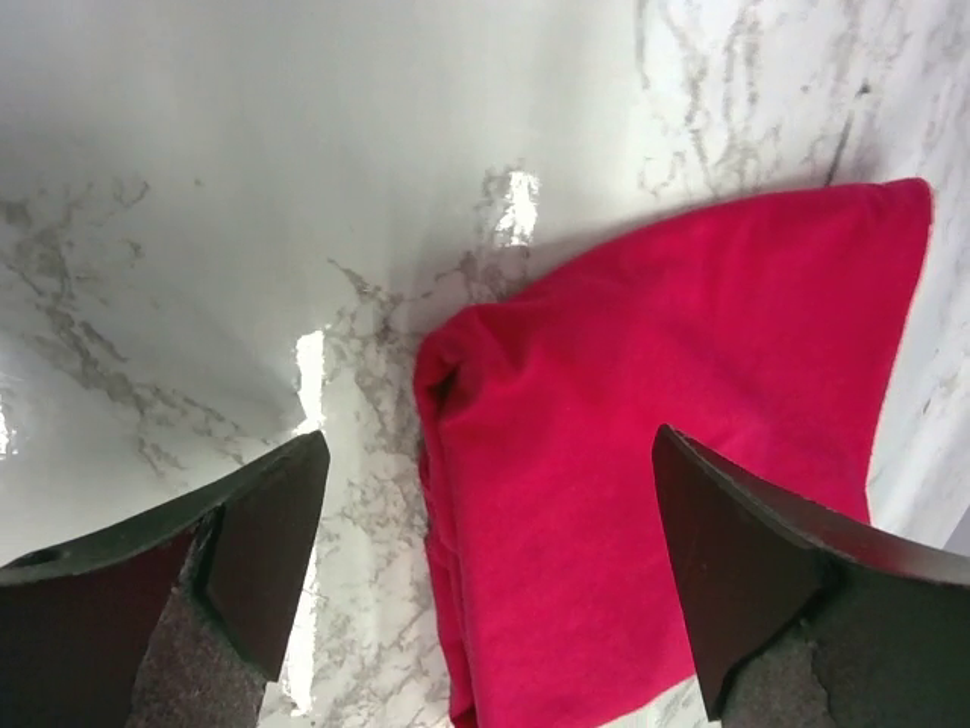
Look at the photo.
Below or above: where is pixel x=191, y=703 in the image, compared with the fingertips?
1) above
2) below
2) below
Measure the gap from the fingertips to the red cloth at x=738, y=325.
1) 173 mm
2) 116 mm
2) 116 mm
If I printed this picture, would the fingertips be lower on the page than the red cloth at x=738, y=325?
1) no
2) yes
2) yes
